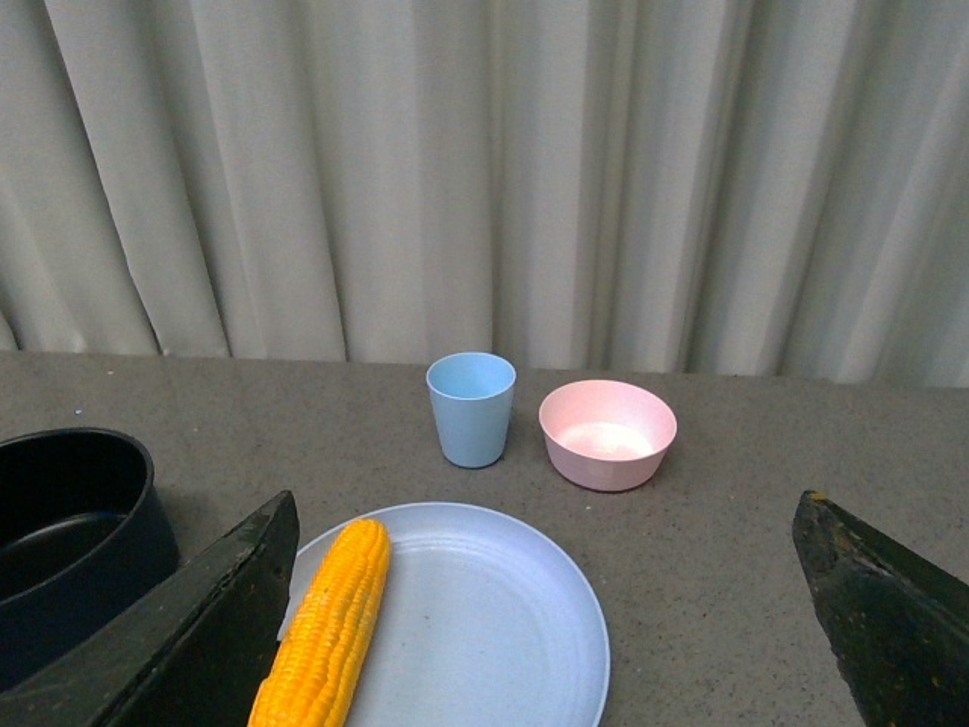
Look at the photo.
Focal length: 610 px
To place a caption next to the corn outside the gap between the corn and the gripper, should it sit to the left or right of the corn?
left
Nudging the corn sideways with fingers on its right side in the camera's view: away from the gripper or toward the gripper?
away from the gripper
